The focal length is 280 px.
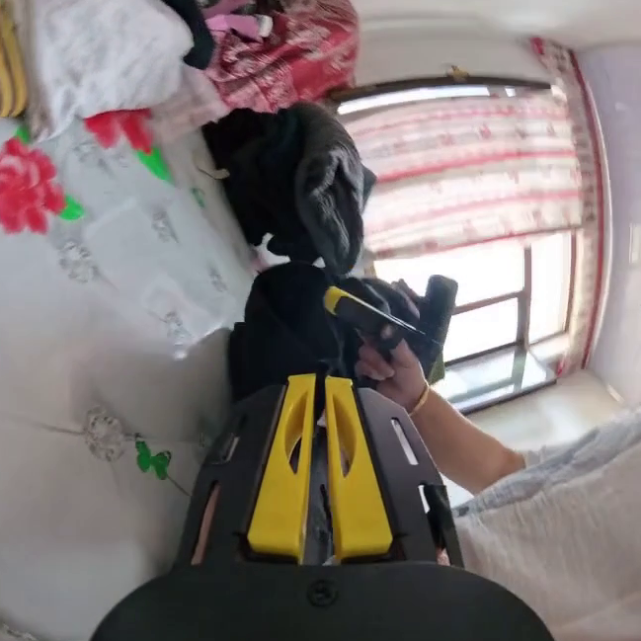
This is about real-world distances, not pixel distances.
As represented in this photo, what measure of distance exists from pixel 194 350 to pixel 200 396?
0.066m

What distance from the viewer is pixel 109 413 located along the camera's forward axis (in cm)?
18.3

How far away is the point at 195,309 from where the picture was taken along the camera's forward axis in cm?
39.7

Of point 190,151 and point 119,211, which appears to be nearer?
point 119,211

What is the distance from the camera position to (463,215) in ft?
7.493

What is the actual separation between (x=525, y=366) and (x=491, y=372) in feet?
1.735

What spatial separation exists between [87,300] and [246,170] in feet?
1.866

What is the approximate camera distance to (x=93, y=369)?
185 mm

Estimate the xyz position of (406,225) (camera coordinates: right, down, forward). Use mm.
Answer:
(741, -855, 2356)

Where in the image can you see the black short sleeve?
(285, 330)

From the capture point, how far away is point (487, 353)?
329.5cm

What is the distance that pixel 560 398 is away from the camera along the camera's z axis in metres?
2.656

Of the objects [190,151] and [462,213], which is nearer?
[190,151]

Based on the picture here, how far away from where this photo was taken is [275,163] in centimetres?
63.2

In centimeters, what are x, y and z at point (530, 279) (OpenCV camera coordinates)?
(254.7, -63.1, 285.5)

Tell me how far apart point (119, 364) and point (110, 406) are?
0.043 meters

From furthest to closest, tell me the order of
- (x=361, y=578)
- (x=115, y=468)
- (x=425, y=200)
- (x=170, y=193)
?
(x=425, y=200), (x=170, y=193), (x=115, y=468), (x=361, y=578)

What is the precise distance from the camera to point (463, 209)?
2260mm
